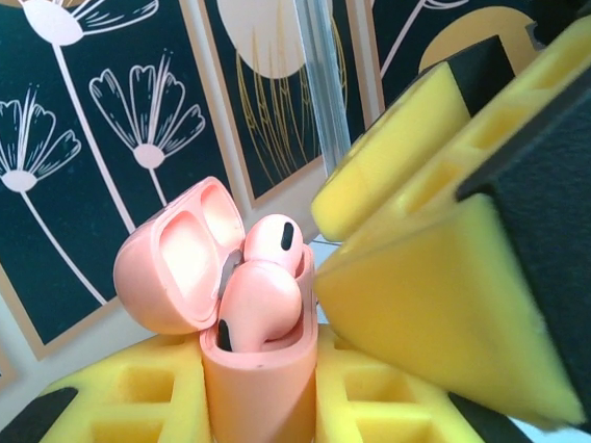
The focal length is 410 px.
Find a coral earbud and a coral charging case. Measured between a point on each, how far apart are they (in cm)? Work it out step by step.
Coral earbud: at (260, 307), depth ≈ 7.2 cm
Coral charging case: at (270, 380), depth ≈ 6.5 cm
Gap in the image plane ≈ 1.0 cm
Depth gap = 7.2 − 6.5 = 0.7 cm
Total distance = √(gap in the image plane² + depth gap²) = √(1.0² + 0.7²) = 1.2 cm
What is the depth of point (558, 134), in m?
0.044
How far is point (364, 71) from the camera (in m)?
0.712
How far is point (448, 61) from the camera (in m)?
0.122
